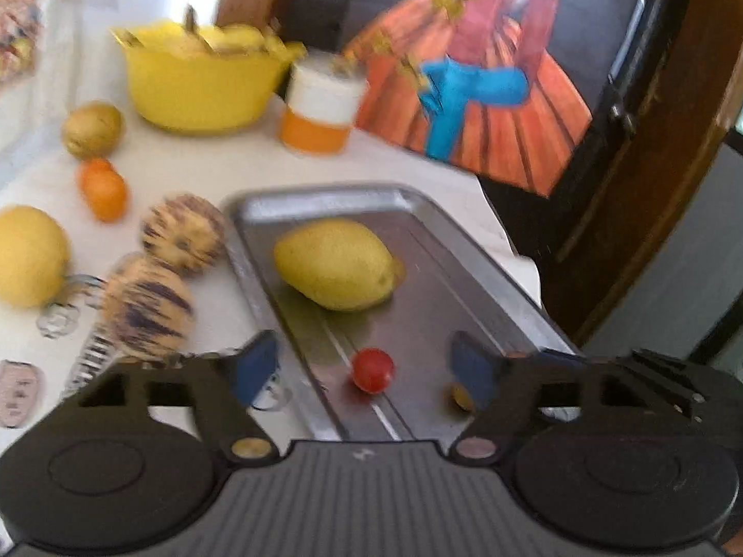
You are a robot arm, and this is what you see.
In physical terms, which is narrower: the orange-and-white cup at (324, 95) or the small red tomato at (373, 367)? Format: JSON
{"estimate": "small red tomato"}
From what you can see on screen, is the small red tomato at (373, 367) up or down from the orange-and-white cup at (324, 95)? Format: JSON
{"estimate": "down"}
If the small red tomato at (373, 367) is your reference, is the yellow bowl at (201, 93) up or down in this image? Format: JSON
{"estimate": "up"}
I need the orange-and-white cup at (324, 95) at the yellow bowl at (201, 93). Do I move it left or right in the picture? Format: JSON
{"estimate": "left"}
Toward which side of the frame must the small red tomato at (373, 367) be moved to get to the yellow bowl at (201, 93)? Say left or right. Format: JSON
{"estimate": "left"}
